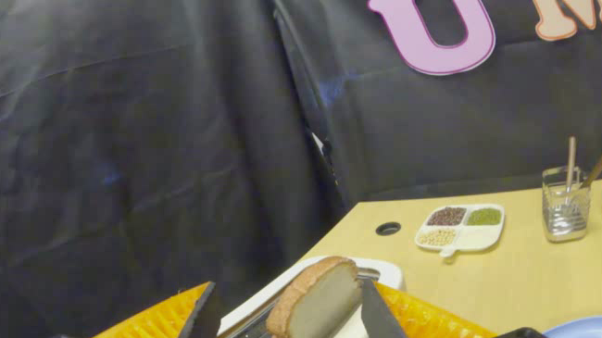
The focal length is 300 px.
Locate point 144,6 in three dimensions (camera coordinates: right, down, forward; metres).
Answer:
(-0.426, -0.508, 0.635)

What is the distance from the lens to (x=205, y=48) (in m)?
0.75

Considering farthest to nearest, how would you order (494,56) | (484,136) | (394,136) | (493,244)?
(394,136), (484,136), (494,56), (493,244)

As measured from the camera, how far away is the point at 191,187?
0.71m

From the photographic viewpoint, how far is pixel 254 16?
867 mm

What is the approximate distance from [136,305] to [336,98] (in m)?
0.87

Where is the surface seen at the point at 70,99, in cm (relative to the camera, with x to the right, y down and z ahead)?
(-51.3, -17.7, 51.7)

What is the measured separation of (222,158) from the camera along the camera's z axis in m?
0.77

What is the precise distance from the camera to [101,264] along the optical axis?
0.54 meters

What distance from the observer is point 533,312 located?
0.25 meters

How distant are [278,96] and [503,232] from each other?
72.4 cm

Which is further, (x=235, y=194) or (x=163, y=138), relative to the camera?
(x=235, y=194)

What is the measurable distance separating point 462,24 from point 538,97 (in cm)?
29.4

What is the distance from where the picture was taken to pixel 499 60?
0.61 m

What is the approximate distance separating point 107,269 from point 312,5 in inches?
41.97

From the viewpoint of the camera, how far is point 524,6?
48.7 centimetres

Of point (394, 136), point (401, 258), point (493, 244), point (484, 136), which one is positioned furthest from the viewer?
point (394, 136)

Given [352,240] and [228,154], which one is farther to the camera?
[228,154]

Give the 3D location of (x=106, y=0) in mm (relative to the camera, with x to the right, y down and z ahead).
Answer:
(-515, -513, 558)

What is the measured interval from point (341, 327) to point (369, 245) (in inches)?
17.60

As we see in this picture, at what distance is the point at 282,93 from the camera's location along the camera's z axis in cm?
89.5

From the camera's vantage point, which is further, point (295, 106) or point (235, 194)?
point (295, 106)

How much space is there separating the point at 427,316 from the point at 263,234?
29.76 inches
